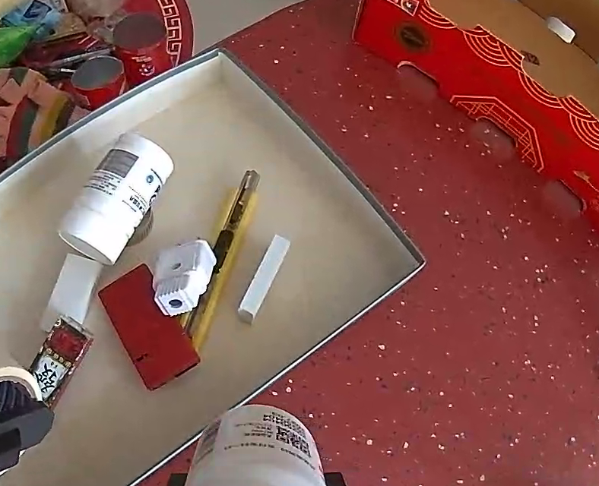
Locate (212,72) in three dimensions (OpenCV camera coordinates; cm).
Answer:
(-6.1, -13.1, 33.3)

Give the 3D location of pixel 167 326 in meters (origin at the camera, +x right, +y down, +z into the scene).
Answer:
(-0.073, 0.045, 0.249)

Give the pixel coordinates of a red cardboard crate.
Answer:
(534, 74)

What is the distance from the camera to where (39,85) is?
47.2 cm

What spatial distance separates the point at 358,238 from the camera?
0.995ft

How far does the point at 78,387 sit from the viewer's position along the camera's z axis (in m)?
0.244

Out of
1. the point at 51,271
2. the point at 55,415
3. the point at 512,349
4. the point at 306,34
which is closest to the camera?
the point at 55,415

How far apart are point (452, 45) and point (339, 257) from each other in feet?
0.625

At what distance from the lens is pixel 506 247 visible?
0.329m

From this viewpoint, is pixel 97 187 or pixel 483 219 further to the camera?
pixel 483 219

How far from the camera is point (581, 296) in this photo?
325 millimetres

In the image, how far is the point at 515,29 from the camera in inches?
17.27

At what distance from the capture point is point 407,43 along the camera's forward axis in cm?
35.3

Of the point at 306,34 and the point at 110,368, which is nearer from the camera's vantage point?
the point at 110,368

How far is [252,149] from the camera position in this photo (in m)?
0.323

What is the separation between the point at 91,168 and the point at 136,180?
3.13 inches

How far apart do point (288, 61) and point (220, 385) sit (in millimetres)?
263

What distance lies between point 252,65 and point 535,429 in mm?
344
